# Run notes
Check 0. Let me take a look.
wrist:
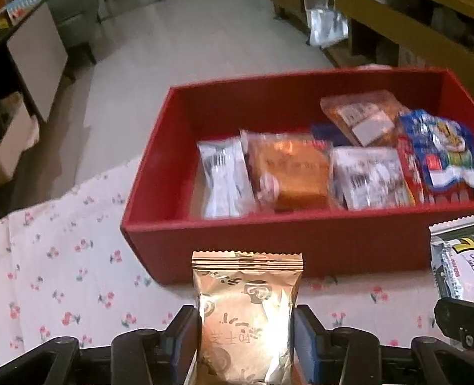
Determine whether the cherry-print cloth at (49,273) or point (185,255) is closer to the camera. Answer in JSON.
{"answer": "point (185,255)"}
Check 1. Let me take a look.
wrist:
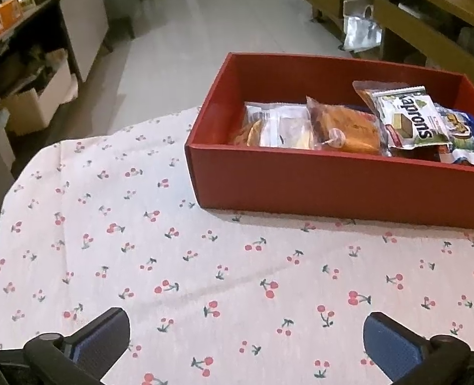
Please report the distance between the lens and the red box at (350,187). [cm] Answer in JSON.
{"answer_cm": 28.9}
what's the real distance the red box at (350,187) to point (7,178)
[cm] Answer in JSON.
{"answer_cm": 51.5}
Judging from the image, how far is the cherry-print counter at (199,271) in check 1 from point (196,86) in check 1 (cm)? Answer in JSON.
{"answer_cm": 95.0}
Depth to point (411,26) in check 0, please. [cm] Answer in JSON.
{"answer_cm": 52.3}
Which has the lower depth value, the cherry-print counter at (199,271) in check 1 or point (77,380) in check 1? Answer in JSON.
{"answer": "point (77,380) in check 1"}
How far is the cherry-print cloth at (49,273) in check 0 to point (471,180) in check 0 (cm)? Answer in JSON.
{"answer_cm": 36.1}
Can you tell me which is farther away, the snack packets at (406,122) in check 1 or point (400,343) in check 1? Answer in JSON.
{"answer": "snack packets at (406,122) in check 1"}
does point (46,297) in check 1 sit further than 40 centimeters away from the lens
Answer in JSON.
{"answer": false}
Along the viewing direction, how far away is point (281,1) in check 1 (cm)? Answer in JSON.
{"answer_cm": 188.0}
